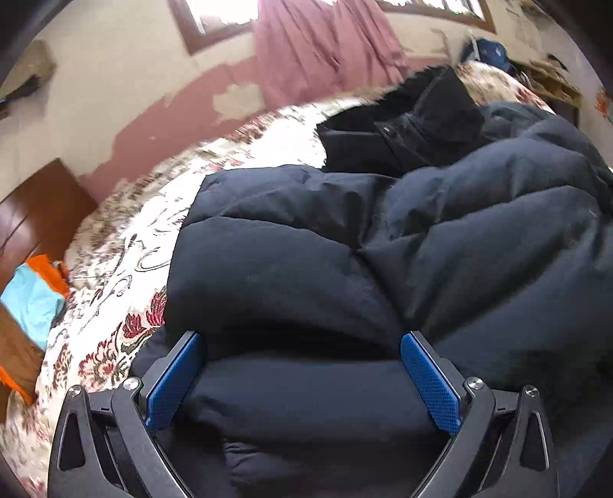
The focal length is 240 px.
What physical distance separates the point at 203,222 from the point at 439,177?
142 mm

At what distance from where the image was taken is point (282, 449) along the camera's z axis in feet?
0.218

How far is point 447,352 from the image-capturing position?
3.32 inches

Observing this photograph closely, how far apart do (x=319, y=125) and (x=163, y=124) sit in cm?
101.2

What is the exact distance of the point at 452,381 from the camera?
6.2 centimetres

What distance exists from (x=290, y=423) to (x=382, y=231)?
4.24 inches

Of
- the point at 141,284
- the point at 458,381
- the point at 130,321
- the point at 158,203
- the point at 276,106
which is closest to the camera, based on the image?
the point at 458,381

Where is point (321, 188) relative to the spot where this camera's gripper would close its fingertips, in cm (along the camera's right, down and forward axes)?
(1.2, -8.2, 0.9)

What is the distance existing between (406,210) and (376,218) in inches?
0.79

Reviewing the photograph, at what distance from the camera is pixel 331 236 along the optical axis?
0.418 feet

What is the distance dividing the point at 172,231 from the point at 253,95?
915 mm

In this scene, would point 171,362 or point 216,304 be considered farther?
point 216,304

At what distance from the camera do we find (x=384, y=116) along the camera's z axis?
0.781 ft

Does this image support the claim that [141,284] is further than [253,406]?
Yes

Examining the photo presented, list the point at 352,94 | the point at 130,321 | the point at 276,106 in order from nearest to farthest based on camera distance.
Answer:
the point at 130,321
the point at 352,94
the point at 276,106

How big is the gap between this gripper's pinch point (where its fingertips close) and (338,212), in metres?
0.069

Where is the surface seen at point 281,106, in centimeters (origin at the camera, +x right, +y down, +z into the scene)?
(-9.6, -68.7, 85.0)

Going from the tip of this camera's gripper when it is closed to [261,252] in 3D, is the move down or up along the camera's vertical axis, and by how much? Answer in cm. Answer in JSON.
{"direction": "up", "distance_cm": 4.1}

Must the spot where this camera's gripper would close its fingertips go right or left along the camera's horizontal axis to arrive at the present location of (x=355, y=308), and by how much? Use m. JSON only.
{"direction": "right", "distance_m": 0.023}

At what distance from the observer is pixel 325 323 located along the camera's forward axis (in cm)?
9.5

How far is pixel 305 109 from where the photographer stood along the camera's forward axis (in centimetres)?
62.4

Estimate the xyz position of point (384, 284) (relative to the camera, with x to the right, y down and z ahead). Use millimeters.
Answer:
(41, 9, 116)

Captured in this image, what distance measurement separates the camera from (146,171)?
0.952m

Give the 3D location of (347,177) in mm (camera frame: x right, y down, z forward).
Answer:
(30, -59, 150)

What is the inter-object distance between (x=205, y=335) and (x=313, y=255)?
6.4 cm

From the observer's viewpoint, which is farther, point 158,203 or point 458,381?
point 158,203

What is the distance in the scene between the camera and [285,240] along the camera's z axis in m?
0.113
